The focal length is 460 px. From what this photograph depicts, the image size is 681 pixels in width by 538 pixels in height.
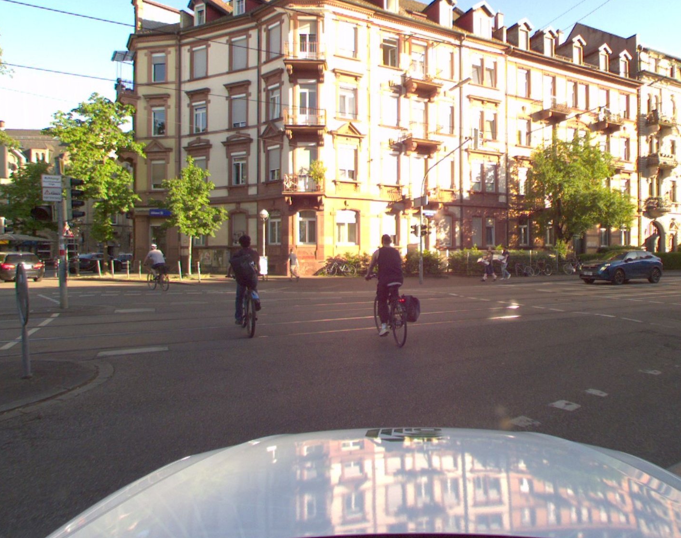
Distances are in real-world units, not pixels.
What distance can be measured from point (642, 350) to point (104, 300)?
1402cm

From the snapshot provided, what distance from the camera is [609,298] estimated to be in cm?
1404

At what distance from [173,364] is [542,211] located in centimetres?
3201

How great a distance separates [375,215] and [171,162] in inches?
571

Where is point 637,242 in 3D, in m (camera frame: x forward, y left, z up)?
(36.72, -25.40, 2.19)

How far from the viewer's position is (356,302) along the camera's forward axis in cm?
1399

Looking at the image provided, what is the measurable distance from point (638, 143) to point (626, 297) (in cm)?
2966

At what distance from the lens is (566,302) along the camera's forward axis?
43.0 feet

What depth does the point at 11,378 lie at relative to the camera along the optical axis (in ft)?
18.2

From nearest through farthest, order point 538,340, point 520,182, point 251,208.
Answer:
point 538,340, point 251,208, point 520,182

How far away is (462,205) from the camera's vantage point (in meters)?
30.0

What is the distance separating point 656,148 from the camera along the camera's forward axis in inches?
1464

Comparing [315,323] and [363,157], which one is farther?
[363,157]

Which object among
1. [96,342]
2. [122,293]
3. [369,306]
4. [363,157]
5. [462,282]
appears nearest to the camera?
[96,342]

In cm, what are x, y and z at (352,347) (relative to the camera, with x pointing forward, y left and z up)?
(714, -22, -117)

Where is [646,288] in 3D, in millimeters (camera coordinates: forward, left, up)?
(18002, -12820, -821)

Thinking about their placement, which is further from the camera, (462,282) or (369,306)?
(462,282)

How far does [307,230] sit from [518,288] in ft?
41.9

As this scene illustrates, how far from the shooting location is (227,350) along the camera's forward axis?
22.8 ft

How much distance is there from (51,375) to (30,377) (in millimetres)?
185

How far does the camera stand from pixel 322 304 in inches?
537

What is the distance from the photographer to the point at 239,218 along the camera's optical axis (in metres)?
30.2

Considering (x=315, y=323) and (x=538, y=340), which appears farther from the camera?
(x=315, y=323)
